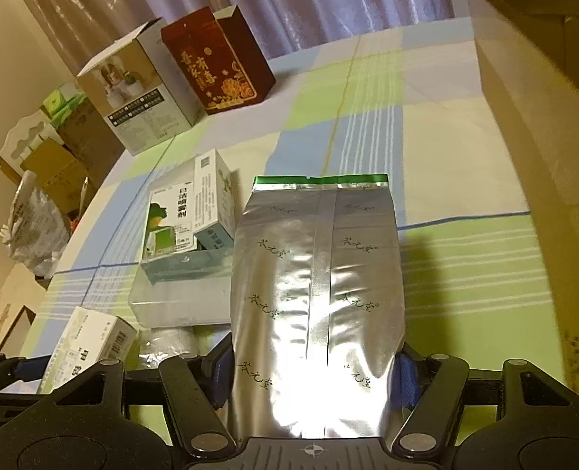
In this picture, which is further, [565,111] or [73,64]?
[73,64]

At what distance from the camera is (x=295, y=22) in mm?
1279

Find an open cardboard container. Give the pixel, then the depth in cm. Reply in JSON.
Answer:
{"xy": [566, 192], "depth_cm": 12.8}

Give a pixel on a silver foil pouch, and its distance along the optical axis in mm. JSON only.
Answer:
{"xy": [319, 287], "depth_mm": 126}

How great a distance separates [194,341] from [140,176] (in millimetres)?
341

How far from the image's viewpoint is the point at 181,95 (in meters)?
0.514

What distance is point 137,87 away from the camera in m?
0.476

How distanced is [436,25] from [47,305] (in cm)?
73.0

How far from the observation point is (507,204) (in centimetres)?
22.6

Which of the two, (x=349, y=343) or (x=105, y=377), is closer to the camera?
(x=105, y=377)

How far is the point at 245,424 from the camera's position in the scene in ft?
0.330

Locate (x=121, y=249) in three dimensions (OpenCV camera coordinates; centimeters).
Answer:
(-20.4, 1.6, 39.7)

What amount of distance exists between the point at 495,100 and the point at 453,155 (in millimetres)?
67

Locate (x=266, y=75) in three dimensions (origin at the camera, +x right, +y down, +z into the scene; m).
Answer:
(-0.038, -0.242, 0.502)

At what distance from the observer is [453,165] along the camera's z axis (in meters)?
0.272

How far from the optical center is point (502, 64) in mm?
196

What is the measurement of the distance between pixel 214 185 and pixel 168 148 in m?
0.257

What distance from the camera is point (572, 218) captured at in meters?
0.123

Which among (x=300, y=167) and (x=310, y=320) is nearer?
(x=310, y=320)
